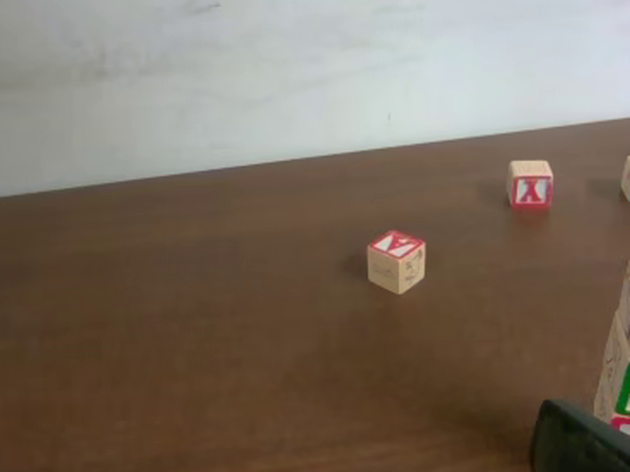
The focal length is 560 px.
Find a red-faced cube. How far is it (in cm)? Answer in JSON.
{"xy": [529, 187], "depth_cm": 46.5}
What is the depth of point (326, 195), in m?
0.54
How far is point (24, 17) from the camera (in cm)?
55.2
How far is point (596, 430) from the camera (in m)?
0.08
